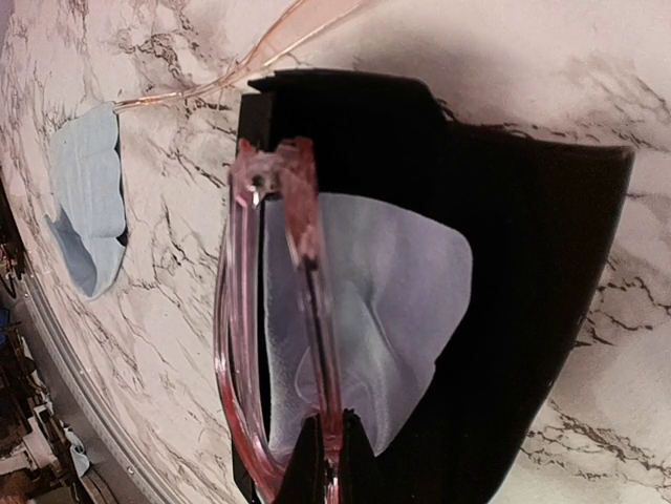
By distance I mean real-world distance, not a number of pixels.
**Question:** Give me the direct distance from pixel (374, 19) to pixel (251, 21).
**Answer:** ~49 millimeters

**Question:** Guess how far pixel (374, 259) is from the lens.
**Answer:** ~95 millimeters

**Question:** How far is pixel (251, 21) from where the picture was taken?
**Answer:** ~113 millimeters

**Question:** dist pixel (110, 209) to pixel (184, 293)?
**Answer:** ~77 millimeters

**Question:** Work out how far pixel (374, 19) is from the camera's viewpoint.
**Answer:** ~92 millimeters

